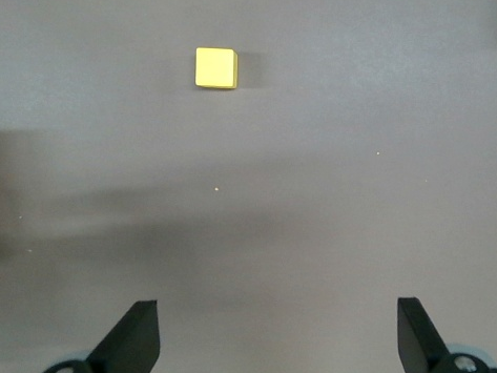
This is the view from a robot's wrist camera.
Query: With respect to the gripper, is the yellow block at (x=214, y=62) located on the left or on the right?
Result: left
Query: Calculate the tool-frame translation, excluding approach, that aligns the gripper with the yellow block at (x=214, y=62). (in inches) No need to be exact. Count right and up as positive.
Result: [-4, 6]
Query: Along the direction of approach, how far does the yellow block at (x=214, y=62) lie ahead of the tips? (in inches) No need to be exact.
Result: 16
